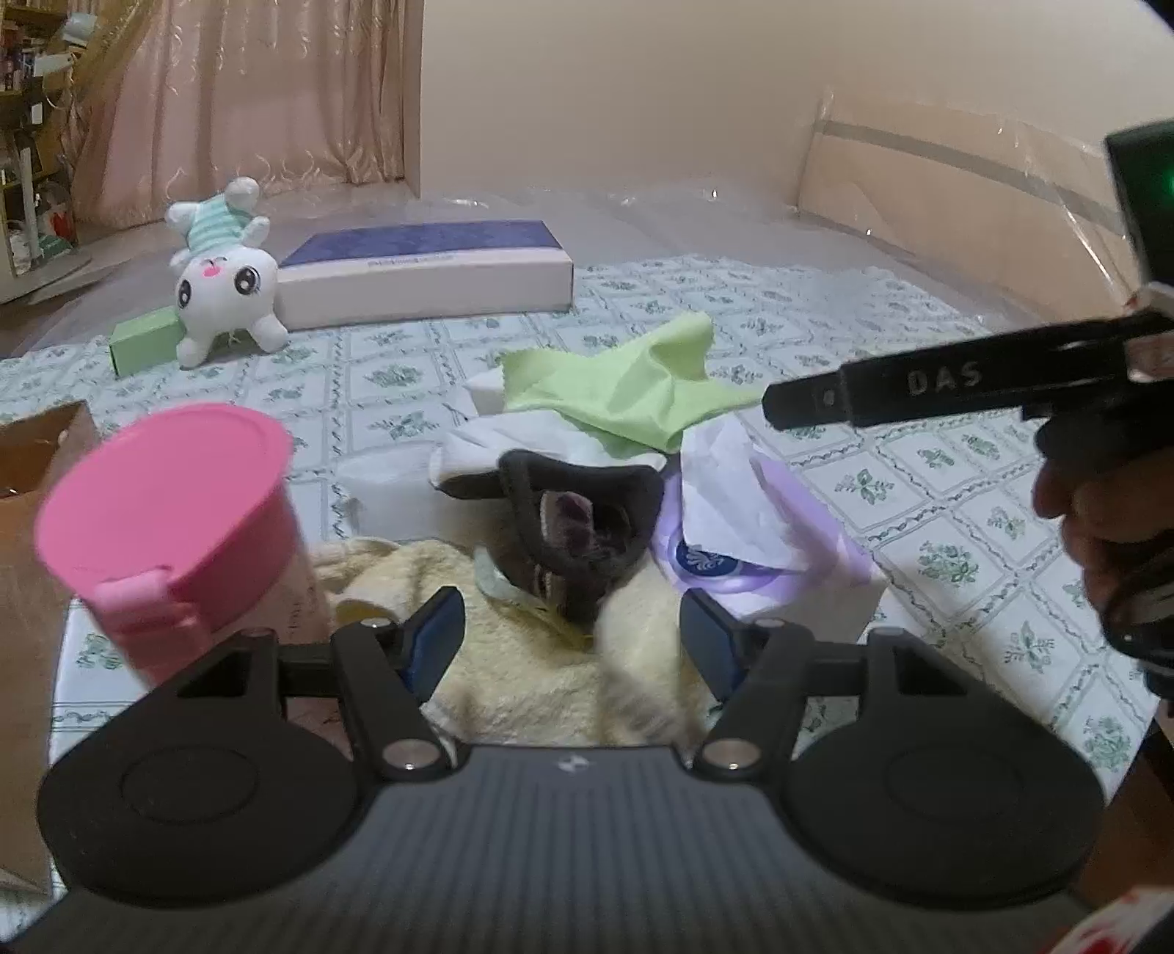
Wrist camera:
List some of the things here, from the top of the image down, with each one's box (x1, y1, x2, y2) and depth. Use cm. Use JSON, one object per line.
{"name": "white plush toy", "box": [166, 178, 288, 368], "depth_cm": 44.3}
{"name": "cardboard box", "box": [277, 221, 573, 330], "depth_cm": 54.6}
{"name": "green box", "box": [109, 306, 185, 378], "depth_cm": 46.0}
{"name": "green cloth", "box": [502, 313, 762, 453], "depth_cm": 26.3}
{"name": "pink lidded container", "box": [35, 404, 329, 684], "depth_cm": 11.3}
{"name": "cream towel", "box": [314, 539, 713, 749], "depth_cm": 18.8}

